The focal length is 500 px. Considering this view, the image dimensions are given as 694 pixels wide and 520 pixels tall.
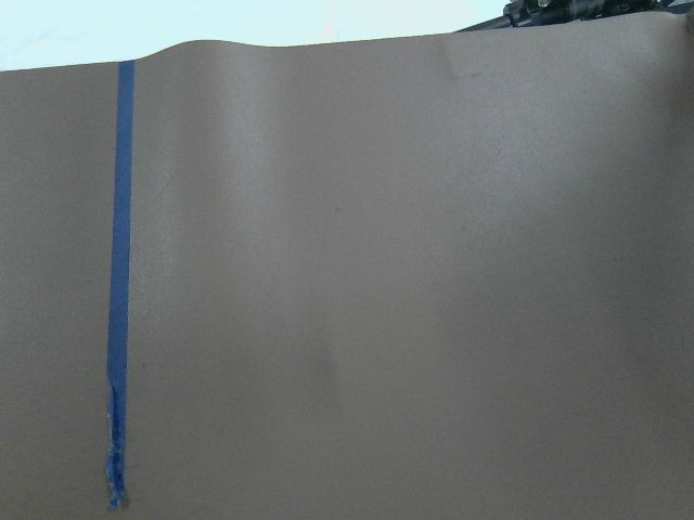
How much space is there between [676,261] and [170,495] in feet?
0.96

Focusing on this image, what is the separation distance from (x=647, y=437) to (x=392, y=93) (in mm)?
236

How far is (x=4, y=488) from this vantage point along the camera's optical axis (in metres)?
0.24

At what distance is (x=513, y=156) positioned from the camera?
0.30 m

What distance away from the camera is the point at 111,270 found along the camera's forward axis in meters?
0.28

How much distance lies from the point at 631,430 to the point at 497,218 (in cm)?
12.8

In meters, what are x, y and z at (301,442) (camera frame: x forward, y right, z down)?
(0.248, -0.022, 0.088)

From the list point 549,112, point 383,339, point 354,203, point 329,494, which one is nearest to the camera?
point 329,494

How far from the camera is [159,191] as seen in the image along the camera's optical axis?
29.0cm

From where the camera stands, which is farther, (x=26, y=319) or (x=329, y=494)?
(x=26, y=319)

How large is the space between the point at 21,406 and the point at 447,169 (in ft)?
0.85

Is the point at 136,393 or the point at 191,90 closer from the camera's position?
the point at 136,393

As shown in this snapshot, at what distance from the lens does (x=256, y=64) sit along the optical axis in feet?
1.04

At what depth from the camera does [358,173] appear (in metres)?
0.29

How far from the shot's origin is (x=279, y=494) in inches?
9.45

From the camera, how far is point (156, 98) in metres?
0.31

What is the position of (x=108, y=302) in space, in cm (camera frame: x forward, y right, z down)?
(26.9, -12.7, 2.1)

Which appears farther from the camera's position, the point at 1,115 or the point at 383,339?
the point at 1,115

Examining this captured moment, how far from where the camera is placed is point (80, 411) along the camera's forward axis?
252mm

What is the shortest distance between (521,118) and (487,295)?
116 mm

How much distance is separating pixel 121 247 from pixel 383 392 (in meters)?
0.16

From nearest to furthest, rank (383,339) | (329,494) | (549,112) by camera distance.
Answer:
(329,494)
(383,339)
(549,112)

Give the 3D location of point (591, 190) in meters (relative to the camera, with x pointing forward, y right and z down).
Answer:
(0.293, 0.142, -0.042)
